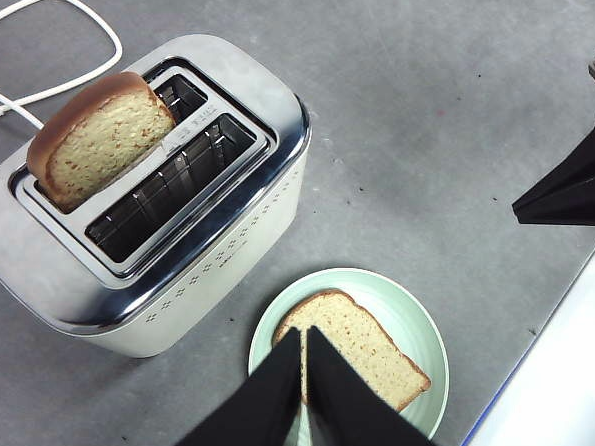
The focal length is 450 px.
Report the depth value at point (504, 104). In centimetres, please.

62.4 centimetres or so.

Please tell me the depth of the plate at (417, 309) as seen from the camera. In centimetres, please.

45.6 centimetres or so.

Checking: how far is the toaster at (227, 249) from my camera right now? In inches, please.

14.3 inches or so.

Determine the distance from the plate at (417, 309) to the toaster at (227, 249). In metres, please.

Just about 0.210 metres.

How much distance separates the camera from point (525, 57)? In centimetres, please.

About 65.9 centimetres.

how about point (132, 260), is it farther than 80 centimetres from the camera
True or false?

false

